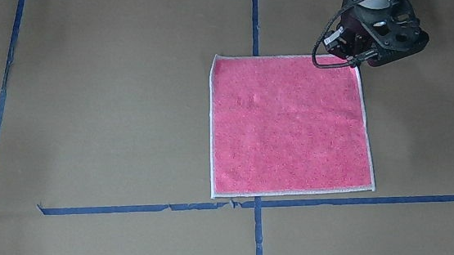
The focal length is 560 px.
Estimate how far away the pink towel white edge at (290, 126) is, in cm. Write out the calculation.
True size ≈ 24.9 cm
Edges: (210, 126), (369, 126)
Apparent size = 369 - 210 = 159 px
Distance from the camera = focal length · true size / apparent size = 560 · 24.9 / 159 = 87.7 cm
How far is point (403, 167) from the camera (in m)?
0.870
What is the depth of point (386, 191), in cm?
85.1
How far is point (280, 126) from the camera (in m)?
0.886
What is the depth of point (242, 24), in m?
0.962
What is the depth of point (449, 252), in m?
0.816
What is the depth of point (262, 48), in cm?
94.5
